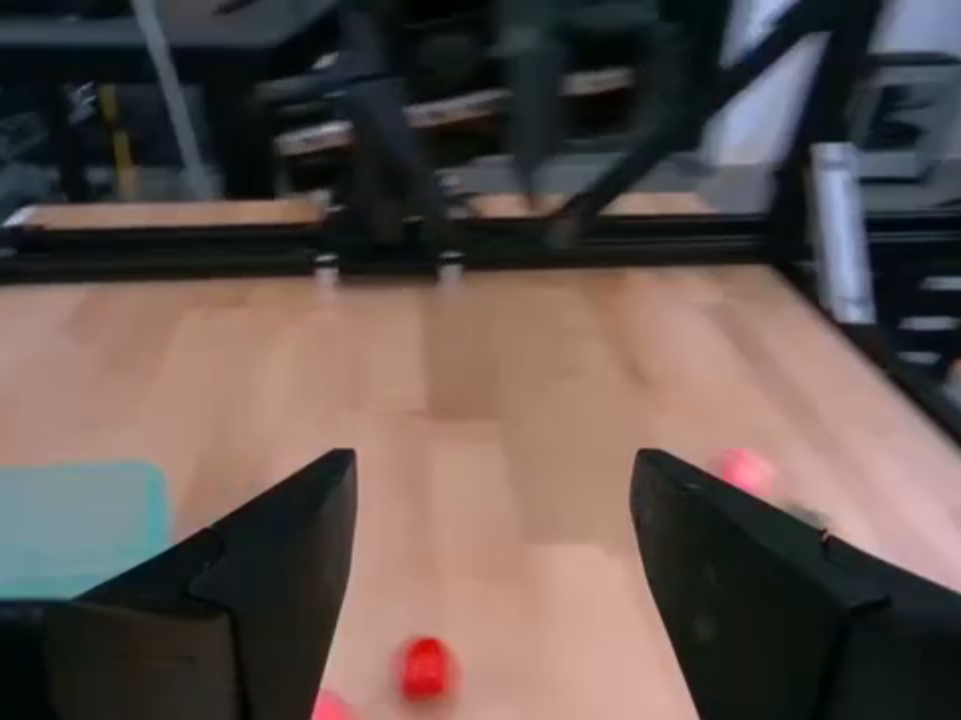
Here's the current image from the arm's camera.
Input: do i go right to grab the red fruit at <425, 665>? Answer yes or no.
Output: no
Input: To center the gripper's aim on the red fruit at <425, 665>, which vertical direction in the camera picture?
Output: down
Input: How far should I advance the hand so its fingertips are level with the red fruit at <425, 665>?
Output: approx. 0.111 m
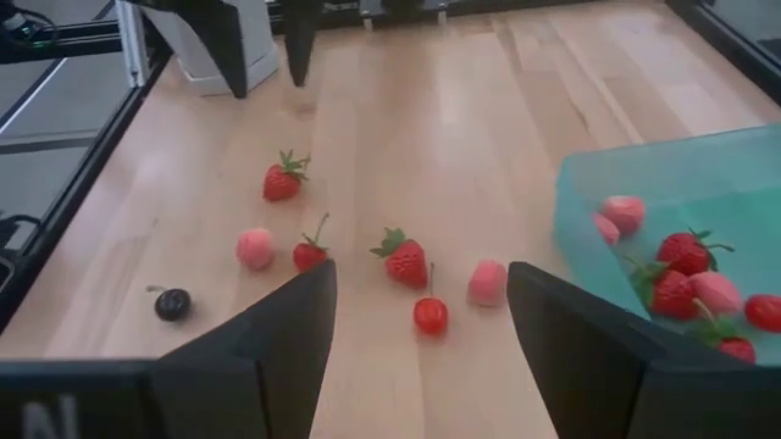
Input: do i go right to grab the small red fruit at <428, 315>? Answer yes or no.
Output: yes
Input: To center the gripper's aim on the small red fruit at <428, 315>, which vertical direction in the camera picture?
Output: down
Input: How far should I advance the hand so its fingertips are level with the red strawberry at <406, 260>?
Output: approx. 0.168 m
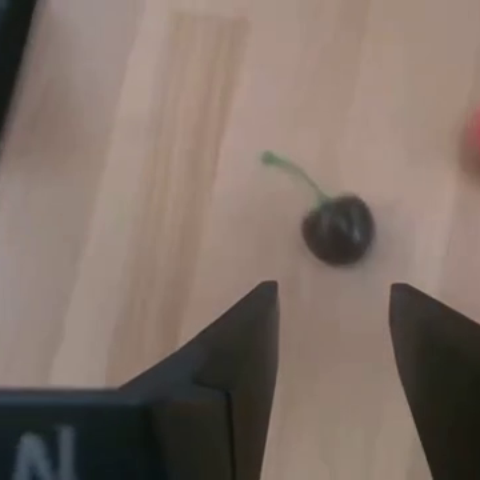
Input: How far should I advance the hand so its fingertips are level with the dark cherry at <338, 227>?
Output: approx. 0.044 m
